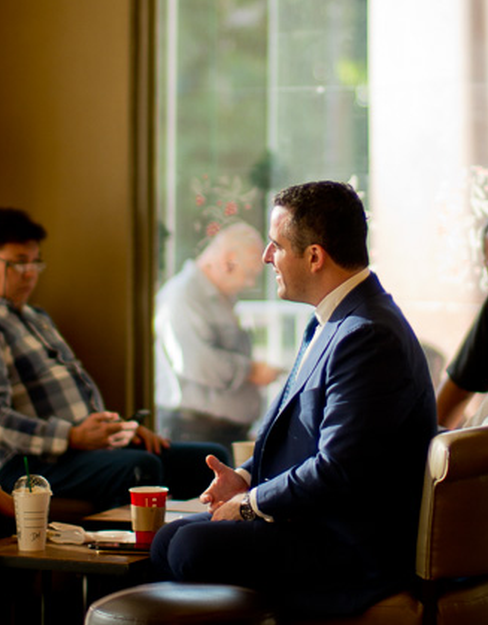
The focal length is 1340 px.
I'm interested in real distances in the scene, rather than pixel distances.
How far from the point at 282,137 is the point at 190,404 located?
1.12 m

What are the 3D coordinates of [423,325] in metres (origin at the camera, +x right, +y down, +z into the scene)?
(0.70, 0.05, 5.19)

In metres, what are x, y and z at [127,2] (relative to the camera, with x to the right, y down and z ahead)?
(-0.46, -1.22, 5.24)

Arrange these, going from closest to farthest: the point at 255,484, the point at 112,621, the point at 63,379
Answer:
the point at 112,621, the point at 255,484, the point at 63,379

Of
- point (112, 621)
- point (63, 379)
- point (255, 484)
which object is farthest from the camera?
point (63, 379)

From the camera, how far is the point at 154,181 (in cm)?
529

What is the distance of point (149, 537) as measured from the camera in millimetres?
3337

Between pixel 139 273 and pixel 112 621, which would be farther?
pixel 139 273

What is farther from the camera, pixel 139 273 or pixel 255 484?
pixel 139 273

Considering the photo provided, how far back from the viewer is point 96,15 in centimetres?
528

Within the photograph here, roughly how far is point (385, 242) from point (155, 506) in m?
2.15

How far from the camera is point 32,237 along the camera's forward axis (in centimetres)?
456

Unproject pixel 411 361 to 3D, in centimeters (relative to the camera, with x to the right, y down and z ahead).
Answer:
(39, 11, 309)

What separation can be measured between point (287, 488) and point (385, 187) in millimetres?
2399

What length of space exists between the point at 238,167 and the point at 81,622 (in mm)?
1860

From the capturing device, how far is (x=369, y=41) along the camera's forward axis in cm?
522

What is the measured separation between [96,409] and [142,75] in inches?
53.8

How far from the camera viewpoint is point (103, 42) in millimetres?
5269

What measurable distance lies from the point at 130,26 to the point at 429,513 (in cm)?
290

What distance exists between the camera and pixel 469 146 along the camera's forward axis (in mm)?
5121

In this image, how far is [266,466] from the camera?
324 cm

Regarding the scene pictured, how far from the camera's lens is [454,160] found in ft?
16.8

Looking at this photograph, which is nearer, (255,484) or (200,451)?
(255,484)
